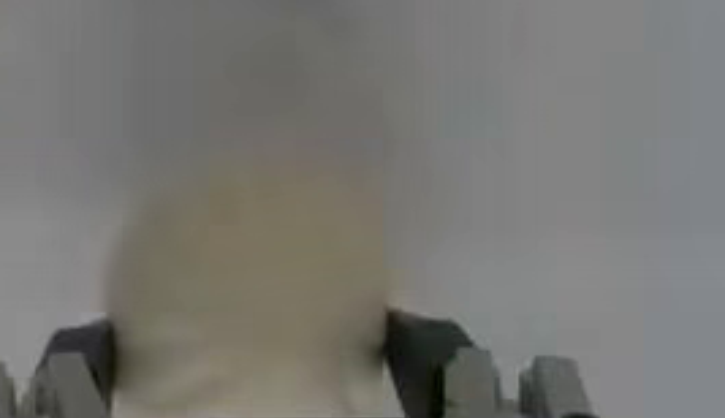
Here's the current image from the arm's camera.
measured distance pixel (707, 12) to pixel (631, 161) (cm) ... 6
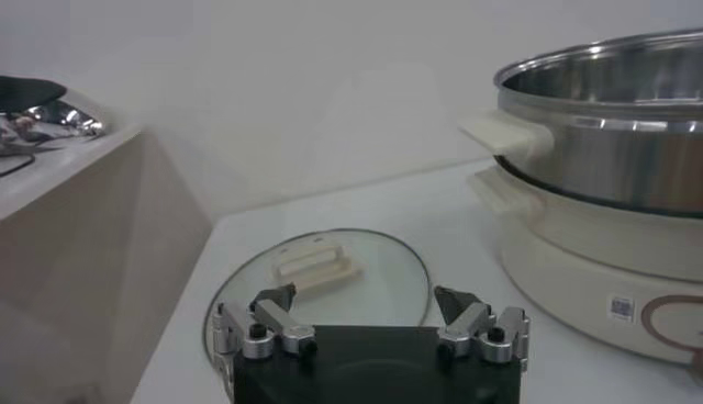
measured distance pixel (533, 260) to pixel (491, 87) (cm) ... 39
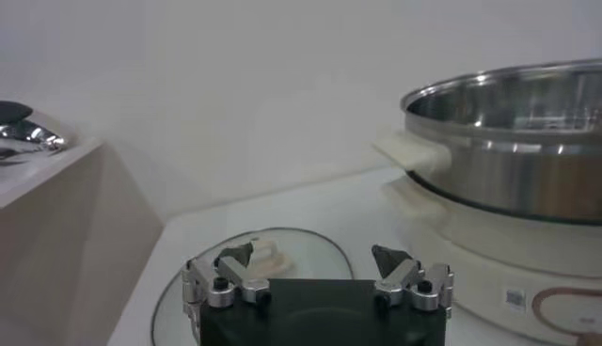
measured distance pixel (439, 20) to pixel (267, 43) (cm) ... 34
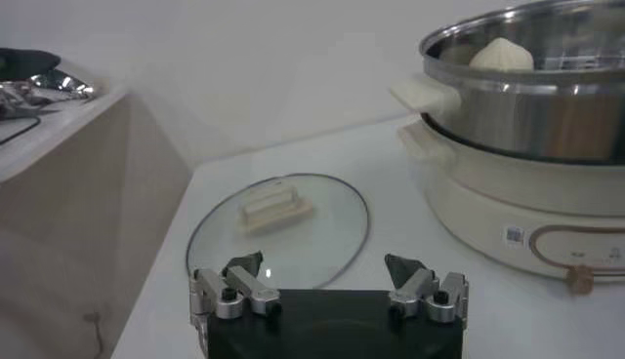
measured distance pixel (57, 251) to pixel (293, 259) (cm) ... 77
